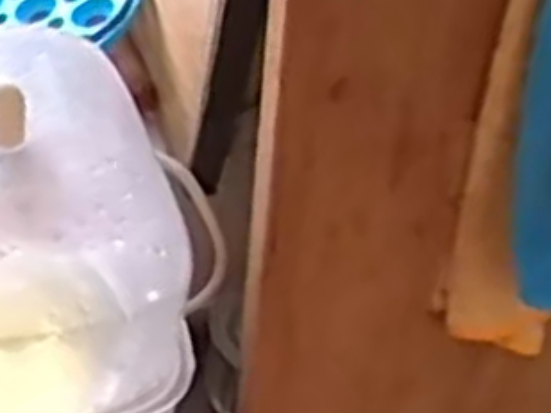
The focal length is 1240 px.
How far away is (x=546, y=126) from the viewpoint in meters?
0.72

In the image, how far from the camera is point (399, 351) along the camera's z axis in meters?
0.81

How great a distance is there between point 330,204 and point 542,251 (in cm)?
12.5

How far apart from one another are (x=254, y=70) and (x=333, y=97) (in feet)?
0.15

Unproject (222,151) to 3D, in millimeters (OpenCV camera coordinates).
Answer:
(-32, -33, 745)

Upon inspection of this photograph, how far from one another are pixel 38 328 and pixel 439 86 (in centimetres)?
31.4

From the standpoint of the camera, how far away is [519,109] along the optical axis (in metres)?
0.72

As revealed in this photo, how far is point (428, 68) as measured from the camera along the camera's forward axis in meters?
0.71

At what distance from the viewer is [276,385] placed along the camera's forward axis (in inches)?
30.36

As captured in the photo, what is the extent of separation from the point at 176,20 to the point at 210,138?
7.6cm

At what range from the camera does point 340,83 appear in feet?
2.26

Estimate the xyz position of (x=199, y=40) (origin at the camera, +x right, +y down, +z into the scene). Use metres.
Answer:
(-0.044, -0.095, 0.724)

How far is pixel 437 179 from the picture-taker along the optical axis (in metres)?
0.75

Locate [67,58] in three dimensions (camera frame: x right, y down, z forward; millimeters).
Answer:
(-101, -73, 606)

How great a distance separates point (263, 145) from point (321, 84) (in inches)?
1.85

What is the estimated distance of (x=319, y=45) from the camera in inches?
26.60

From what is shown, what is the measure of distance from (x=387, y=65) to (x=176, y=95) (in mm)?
141

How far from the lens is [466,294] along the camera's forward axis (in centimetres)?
77.4
